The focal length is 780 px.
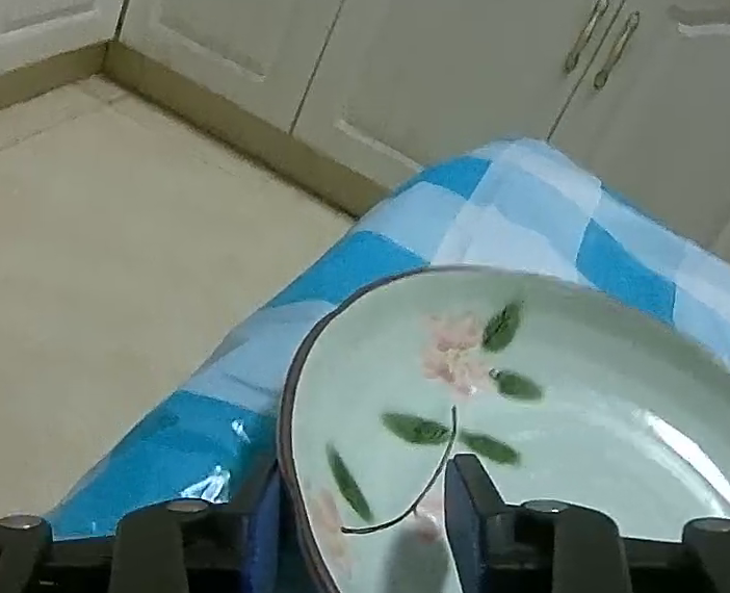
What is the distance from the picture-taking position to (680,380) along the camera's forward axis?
0.741 feet

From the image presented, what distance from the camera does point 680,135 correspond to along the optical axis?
115.5 centimetres

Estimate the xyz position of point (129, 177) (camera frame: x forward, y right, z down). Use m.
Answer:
(1.205, -0.377, -0.190)

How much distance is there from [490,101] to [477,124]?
47 mm

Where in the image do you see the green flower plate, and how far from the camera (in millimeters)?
(579, 449), 207 millimeters

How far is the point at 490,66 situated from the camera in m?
1.23

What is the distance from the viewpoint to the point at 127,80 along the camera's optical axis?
1471mm

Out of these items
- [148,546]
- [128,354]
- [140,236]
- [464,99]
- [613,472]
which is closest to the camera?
[148,546]

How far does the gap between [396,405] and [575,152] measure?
1.14 metres

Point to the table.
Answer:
(506, 221)

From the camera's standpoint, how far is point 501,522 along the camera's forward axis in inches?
4.26

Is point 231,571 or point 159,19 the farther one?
point 159,19

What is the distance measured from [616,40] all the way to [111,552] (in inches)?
47.22

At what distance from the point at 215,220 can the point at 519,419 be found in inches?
41.09

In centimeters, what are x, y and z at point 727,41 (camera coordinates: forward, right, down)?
(105.8, 55.1, -39.0)

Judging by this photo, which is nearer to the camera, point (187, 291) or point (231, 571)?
point (231, 571)

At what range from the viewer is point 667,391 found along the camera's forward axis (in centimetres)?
22.5

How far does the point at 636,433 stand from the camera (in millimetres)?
219

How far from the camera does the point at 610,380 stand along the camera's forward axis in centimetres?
22.5
